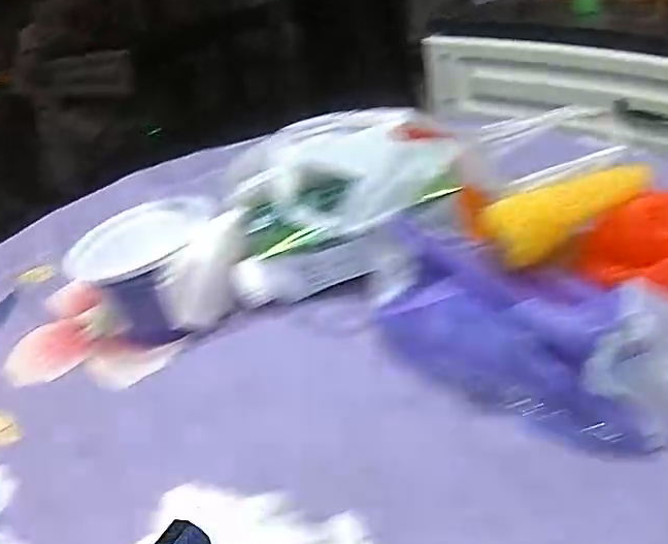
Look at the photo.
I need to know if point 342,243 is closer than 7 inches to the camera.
No
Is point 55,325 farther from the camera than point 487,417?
Yes
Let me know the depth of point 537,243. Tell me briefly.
Estimated at 11.7 inches.
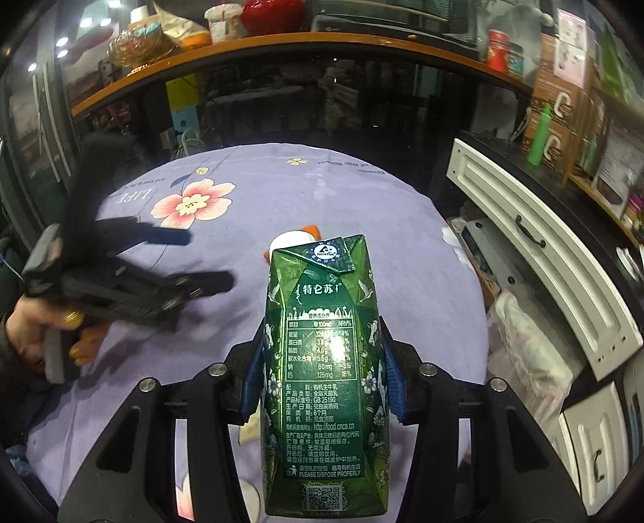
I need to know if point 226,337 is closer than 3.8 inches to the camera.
No
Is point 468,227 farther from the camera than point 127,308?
Yes
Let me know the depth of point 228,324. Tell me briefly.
Estimated at 8.3 inches.
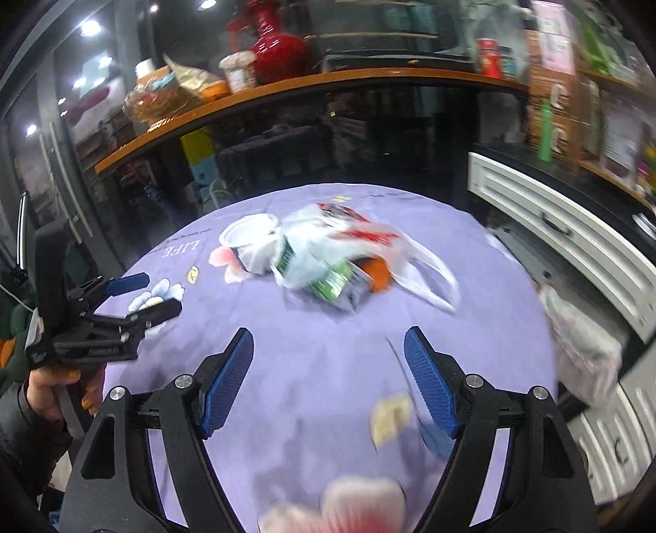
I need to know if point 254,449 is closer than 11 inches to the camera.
Yes
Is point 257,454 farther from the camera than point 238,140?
No
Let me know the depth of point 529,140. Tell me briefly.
Estimated at 26.0 inches.
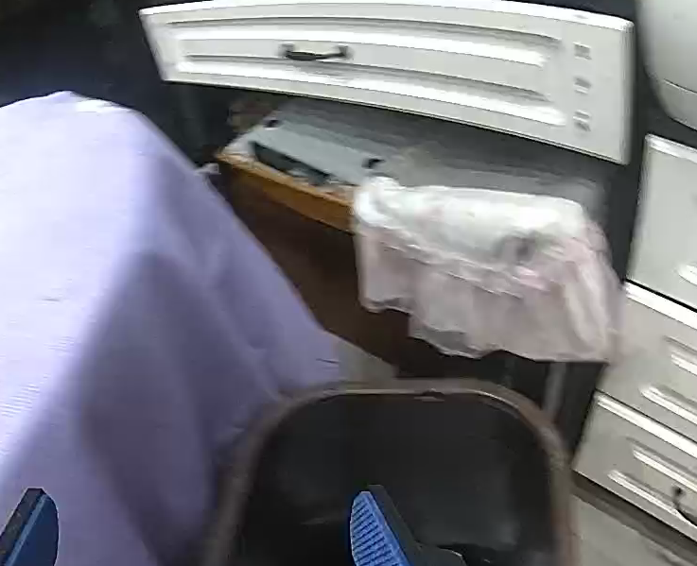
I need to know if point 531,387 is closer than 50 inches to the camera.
Yes
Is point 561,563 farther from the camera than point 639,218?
No
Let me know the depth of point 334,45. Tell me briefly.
Estimated at 27.4 inches.
